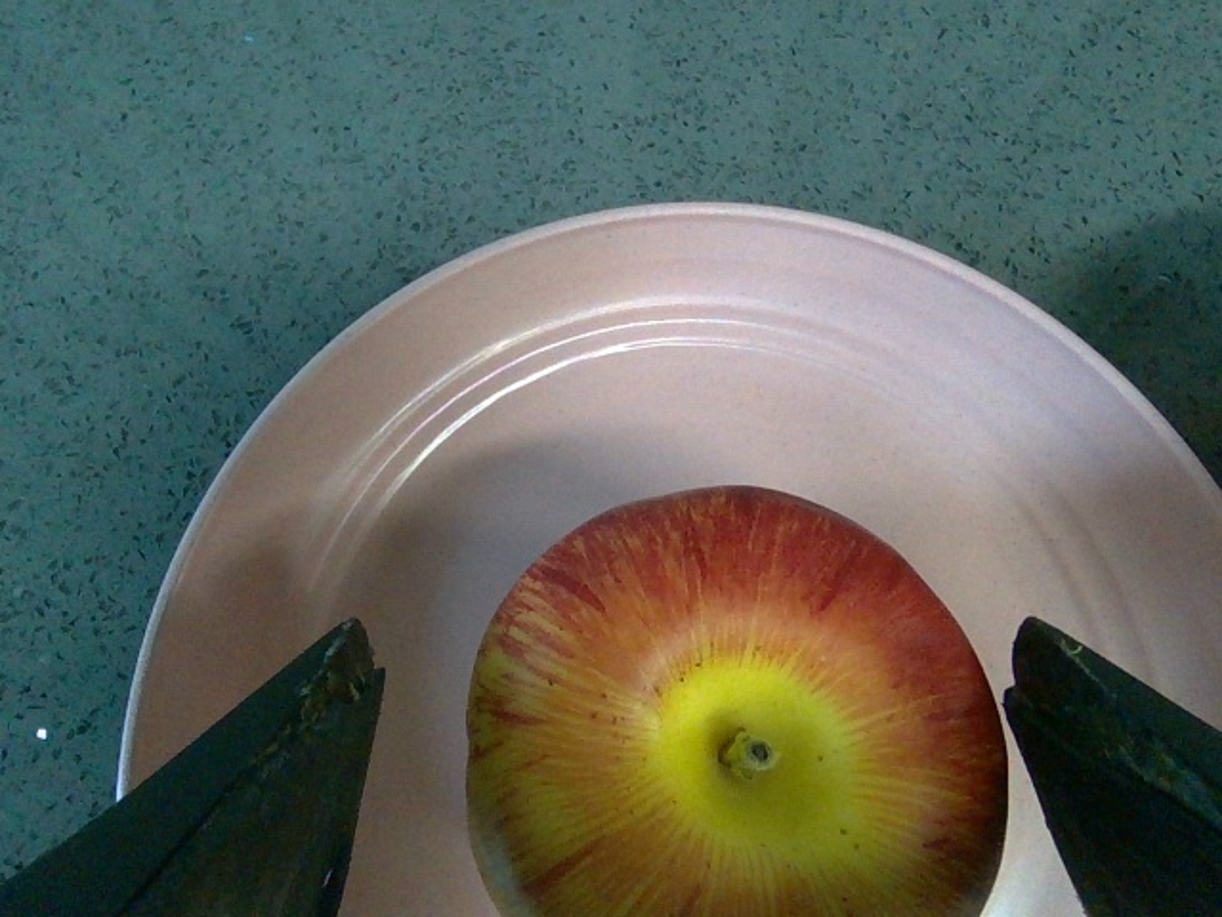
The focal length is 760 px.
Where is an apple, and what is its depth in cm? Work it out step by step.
Pixel: (732, 715)
Edges: (470, 701), (993, 701)
Size in the image = 993 − 470 = 523 px
Actual size ≈ 6.4 cm
Depth = focal length × actual size ÷ size in the image = 760 × 6.4 ÷ 523 = 9.3 cm
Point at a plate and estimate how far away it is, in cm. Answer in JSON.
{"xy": [600, 362], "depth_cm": 16.8}
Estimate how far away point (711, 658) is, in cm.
8.9
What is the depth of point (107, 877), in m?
0.059
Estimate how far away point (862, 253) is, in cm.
15.8
